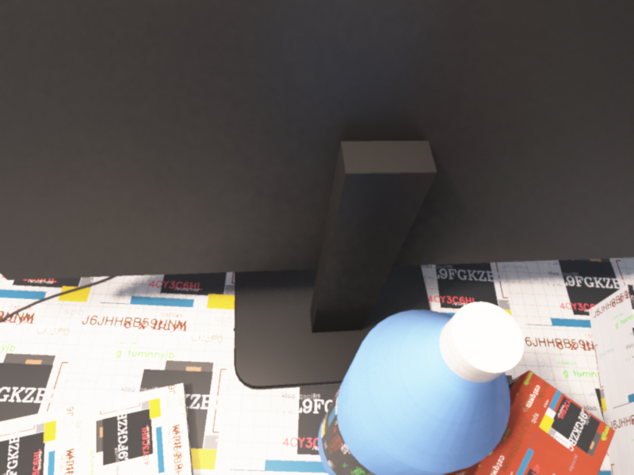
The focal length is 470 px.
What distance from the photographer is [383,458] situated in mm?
258

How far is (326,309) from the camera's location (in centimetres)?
44.6

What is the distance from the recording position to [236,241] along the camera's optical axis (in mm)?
377

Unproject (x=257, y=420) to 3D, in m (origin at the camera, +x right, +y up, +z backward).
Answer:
(-0.059, -0.181, -0.459)

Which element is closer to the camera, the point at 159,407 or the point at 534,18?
the point at 534,18

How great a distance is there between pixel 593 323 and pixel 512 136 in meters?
0.352

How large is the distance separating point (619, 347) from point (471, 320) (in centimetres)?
39.2

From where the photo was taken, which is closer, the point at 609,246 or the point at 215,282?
the point at 609,246

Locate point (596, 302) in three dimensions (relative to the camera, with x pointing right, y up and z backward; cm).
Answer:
(33.6, -7.8, -56.0)

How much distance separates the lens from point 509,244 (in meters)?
0.420

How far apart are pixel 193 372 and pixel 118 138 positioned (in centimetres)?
28.8

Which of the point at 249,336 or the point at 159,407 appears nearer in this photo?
the point at 159,407

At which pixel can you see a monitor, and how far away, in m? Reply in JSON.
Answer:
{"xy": [312, 152], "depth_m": 0.292}

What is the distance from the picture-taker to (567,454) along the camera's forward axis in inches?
11.94

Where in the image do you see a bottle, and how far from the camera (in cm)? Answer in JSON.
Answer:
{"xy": [423, 394], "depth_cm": 21.6}

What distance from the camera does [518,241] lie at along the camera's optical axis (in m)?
0.417

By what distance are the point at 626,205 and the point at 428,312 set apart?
9.04 inches

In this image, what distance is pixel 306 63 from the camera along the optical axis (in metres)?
0.234

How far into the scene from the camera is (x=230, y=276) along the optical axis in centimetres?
53.8
